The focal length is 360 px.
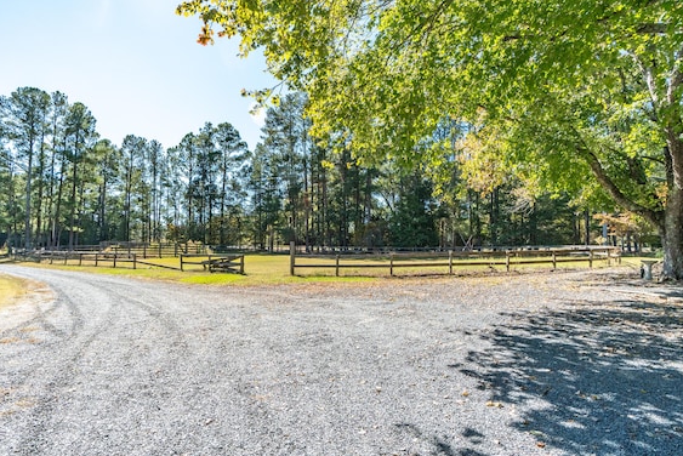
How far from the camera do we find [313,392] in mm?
4031

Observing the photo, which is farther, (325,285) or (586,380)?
(325,285)

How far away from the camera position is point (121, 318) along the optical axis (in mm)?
7558

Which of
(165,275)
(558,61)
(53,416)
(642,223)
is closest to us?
(53,416)

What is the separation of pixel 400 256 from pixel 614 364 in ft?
39.5

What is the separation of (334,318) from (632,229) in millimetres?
33041

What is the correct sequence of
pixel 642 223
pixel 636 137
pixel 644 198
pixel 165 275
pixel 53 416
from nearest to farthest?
pixel 53 416 → pixel 636 137 → pixel 644 198 → pixel 165 275 → pixel 642 223

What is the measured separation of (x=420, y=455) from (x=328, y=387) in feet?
4.88

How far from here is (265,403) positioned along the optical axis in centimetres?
374

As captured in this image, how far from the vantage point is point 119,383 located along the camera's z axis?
412 cm

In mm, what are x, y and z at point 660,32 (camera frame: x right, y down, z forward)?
(6234, -3840, 7406)

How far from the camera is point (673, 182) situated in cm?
1294

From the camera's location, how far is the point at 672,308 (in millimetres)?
8763

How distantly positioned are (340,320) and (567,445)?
478cm

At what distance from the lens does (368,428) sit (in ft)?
10.8

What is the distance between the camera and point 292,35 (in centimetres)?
691

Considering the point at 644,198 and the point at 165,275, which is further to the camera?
the point at 165,275

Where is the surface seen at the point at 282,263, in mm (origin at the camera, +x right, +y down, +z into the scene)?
(-4282, 2554, 25659)

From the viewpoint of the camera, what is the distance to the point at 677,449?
121 inches

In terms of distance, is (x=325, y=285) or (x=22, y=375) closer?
(x=22, y=375)

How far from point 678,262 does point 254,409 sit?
15.8 m

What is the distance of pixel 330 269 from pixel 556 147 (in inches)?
429

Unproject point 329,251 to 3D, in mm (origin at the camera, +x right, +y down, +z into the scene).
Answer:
(-1433, 2643, 40388)
